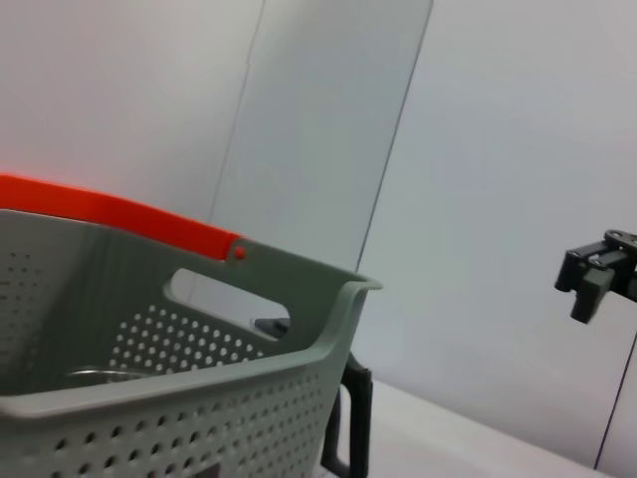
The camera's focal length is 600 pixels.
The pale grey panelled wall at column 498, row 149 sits 85.2 centimetres from the camera.
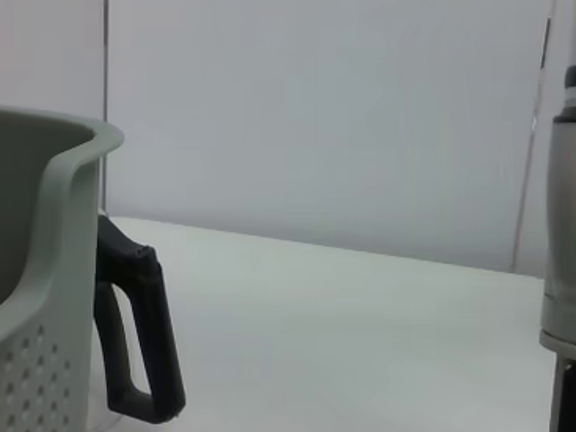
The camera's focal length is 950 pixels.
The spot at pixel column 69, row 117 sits 35.4 centimetres from the camera.
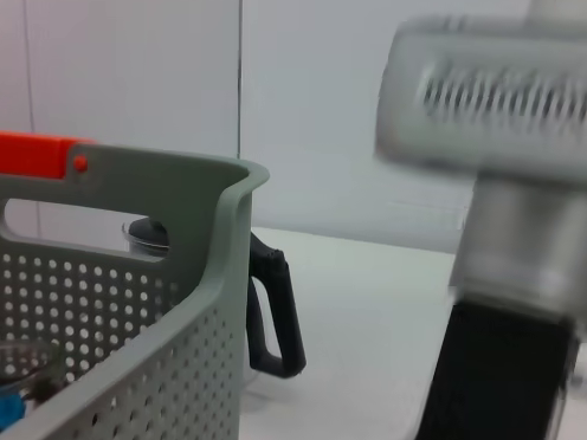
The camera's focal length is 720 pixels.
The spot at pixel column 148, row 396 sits 26.0 centimetres from the camera.
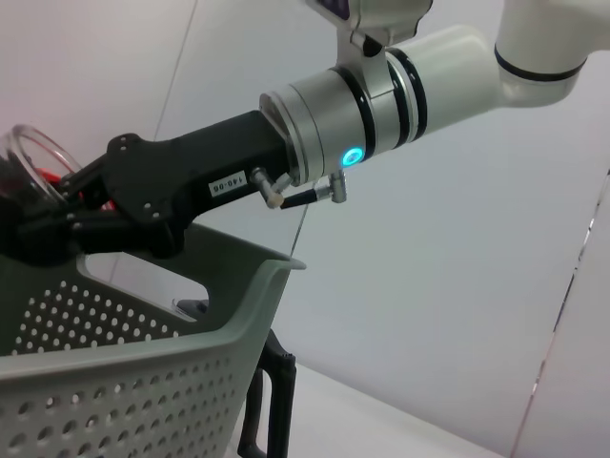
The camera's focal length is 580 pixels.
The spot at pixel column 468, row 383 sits 80.1 centimetres from the camera.
